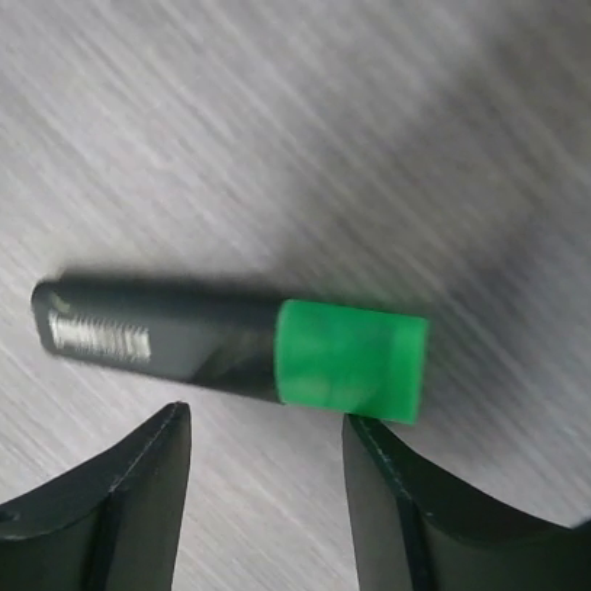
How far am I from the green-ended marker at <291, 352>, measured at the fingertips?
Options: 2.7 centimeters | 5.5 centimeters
2.7 centimeters

